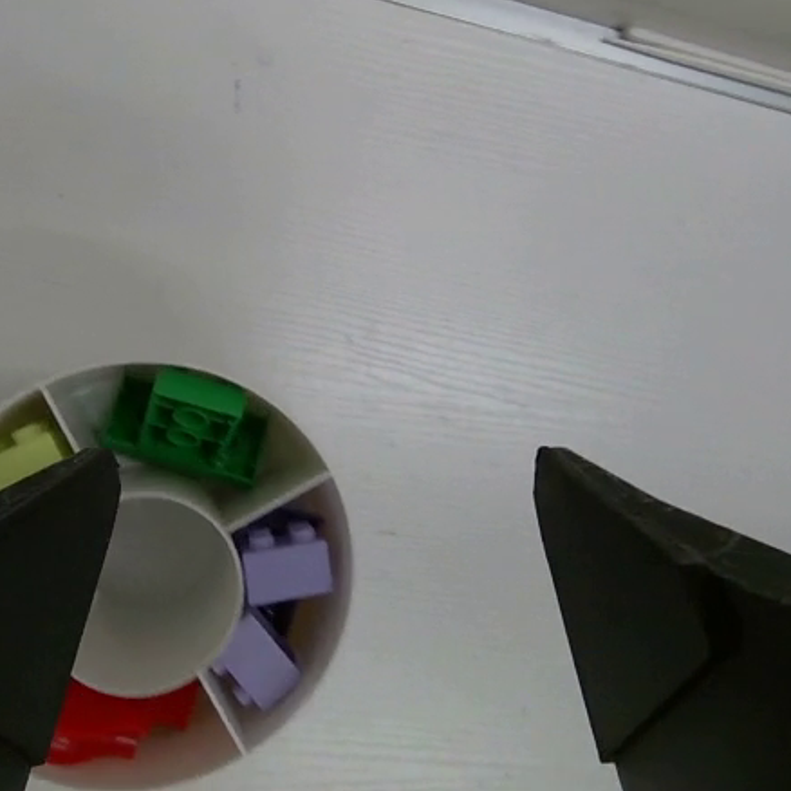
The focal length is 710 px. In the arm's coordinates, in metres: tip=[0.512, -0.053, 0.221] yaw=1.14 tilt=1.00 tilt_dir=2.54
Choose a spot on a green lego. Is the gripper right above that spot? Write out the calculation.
Green lego: pixel (185, 421)
Going straight down, the gripper lands at: (249, 458)
Error right in the image: about -0.025 m
Error up in the image: about 0.014 m
Image right, in the arm's axes = (cos(yaw), sin(yaw)) = (cos(1.14), sin(1.14)) = (0.418, 0.909)
Image up, in the arm's axes = (-sin(yaw), cos(yaw)) = (-0.909, 0.418)
Move = error right * image right + error up * image up = -0.025 * (0.418, 0.909) + 0.014 * (-0.909, 0.418) = (-0.023, -0.017) m
New position = tip + move = (0.512, -0.053) + (-0.023, -0.017) = (0.489, -0.070) m
Length of the move = sqrt((-0.023)^2 + (-0.017)^2) = 0.029 m
Lined up (within 0.02 m)? 0.029 >= 0.02, so no
